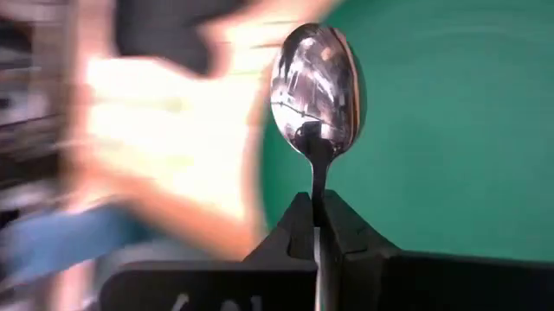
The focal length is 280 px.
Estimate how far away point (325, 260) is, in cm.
7.8
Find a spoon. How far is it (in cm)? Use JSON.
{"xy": [318, 107], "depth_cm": 10.2}
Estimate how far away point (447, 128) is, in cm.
17.2
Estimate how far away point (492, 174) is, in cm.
15.8
